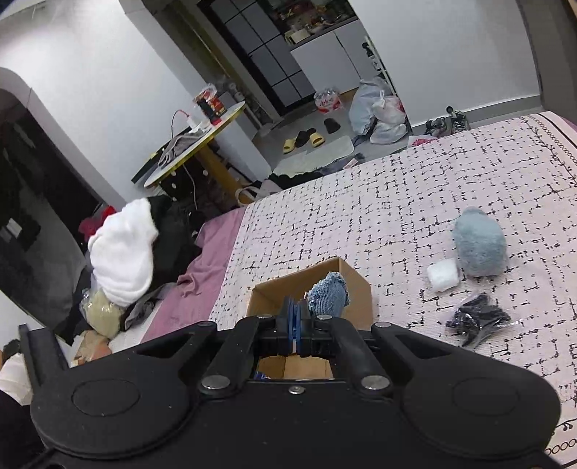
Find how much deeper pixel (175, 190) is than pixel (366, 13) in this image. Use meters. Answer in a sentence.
The difference in camera distance, pixel (175, 190) minus pixel (366, 13), is 0.58 meters.

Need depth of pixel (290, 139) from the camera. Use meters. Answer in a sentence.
The distance between the lens and pixel (290, 139) is 2.44 meters.

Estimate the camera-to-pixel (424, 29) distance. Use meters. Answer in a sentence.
Along the camera's viewing axis, pixel (424, 29) is 0.93 meters out.

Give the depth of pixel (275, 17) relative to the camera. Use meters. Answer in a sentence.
The depth of pixel (275, 17) is 2.26 meters.

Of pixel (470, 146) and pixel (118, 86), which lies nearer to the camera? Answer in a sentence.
Of pixel (470, 146) and pixel (118, 86), the one in front from the camera's view is pixel (470, 146).

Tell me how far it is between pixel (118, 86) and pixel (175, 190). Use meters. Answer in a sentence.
Pixel (118, 86) and pixel (175, 190) sit about 0.85 meters from each other.

